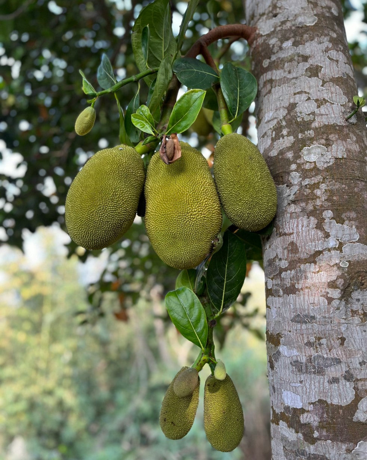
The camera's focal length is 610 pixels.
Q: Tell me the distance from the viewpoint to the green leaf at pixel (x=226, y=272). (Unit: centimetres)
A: around 121.4 cm
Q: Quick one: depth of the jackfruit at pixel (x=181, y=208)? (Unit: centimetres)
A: around 106.0 cm
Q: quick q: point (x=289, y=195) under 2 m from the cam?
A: yes
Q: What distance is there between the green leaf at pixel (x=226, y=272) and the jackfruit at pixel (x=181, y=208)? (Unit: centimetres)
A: around 21.6 cm
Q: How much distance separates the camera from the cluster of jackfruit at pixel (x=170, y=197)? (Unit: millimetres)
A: around 1077 mm
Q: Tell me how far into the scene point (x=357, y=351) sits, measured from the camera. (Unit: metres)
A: around 0.964 m
